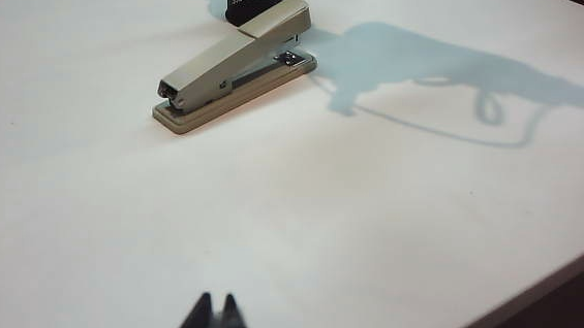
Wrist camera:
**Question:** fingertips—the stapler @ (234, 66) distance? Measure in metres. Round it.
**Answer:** 0.28 metres

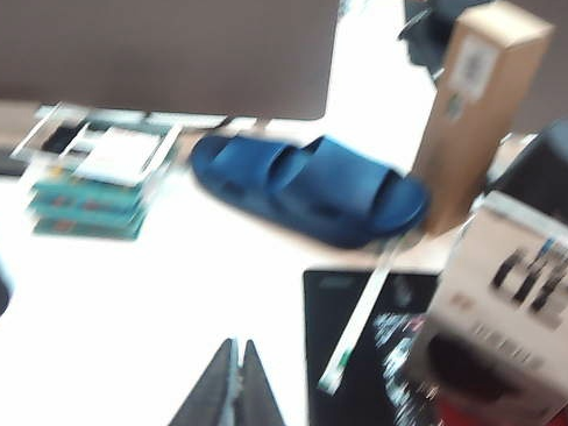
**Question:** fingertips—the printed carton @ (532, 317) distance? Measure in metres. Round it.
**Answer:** 0.36 metres

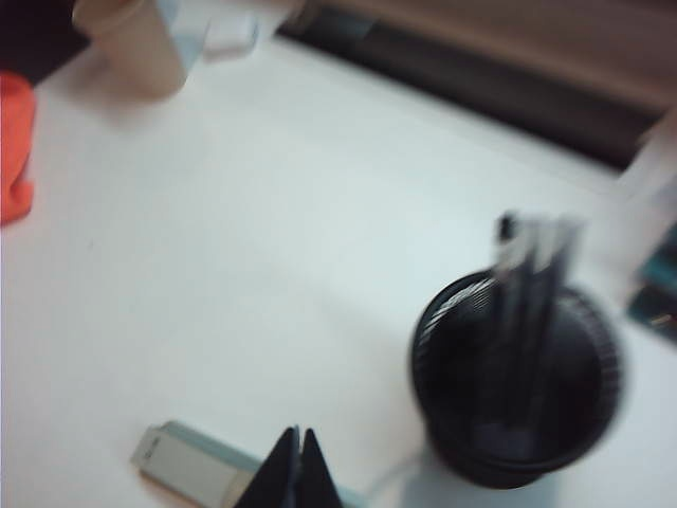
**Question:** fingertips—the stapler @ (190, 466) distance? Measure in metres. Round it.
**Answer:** 0.21 metres

